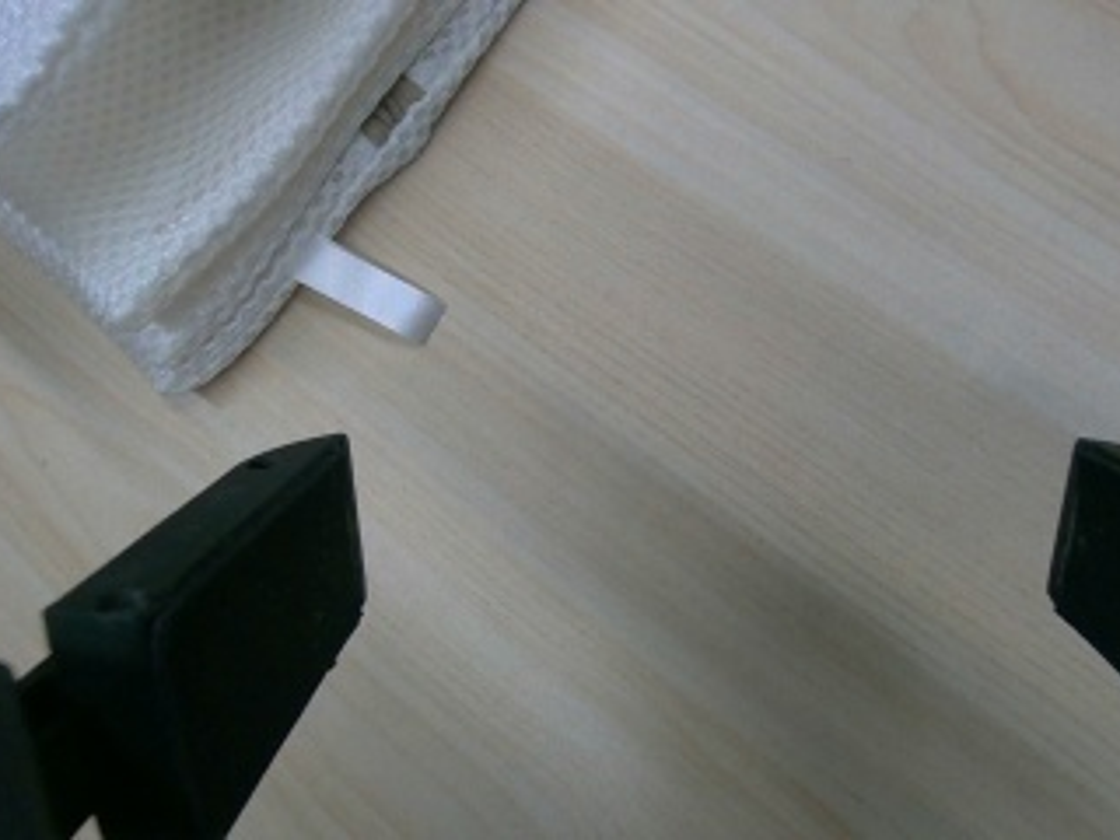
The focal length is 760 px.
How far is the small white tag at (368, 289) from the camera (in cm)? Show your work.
True size ≈ 3.2 cm
Edge pixels: (306, 256), (436, 325)
Size in the image = √((436 − 306)² + (325 − 256)²) = 147 px
Distance from the camera = focal length × true size ÷ size in the image = 760 × 3.2 ÷ 147 = 16.5 cm
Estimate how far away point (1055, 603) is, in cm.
9.0
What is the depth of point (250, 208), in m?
0.15
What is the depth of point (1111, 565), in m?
0.08
